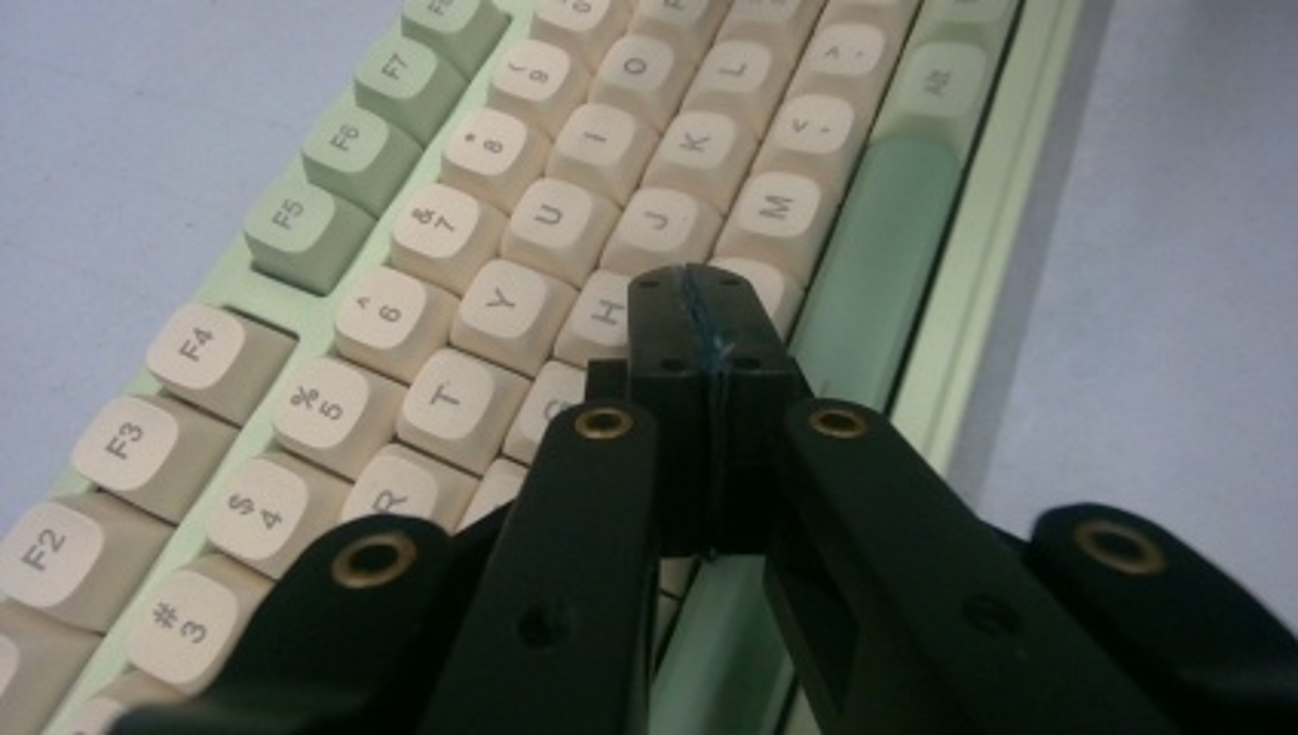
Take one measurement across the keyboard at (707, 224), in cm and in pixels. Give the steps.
Real size ~ 17.7 cm
Edges: (93, 418), (1048, 117)
Size in the image = sqrt((1048 - 93)**2 + (418 - 117)**2) = 1001 px
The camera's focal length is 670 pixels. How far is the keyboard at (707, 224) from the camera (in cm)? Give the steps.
Depth = focal length * real size / size in the image = 670 * 17.7 / 1001 = 11.8 cm
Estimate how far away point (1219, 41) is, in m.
0.147
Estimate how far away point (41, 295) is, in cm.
18.3
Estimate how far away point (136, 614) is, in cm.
10.4
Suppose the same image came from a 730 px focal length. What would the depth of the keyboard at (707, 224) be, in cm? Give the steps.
Depth = focal length * real size / size in the image = 730 * 17.7 / 1001 = 12.9 cm
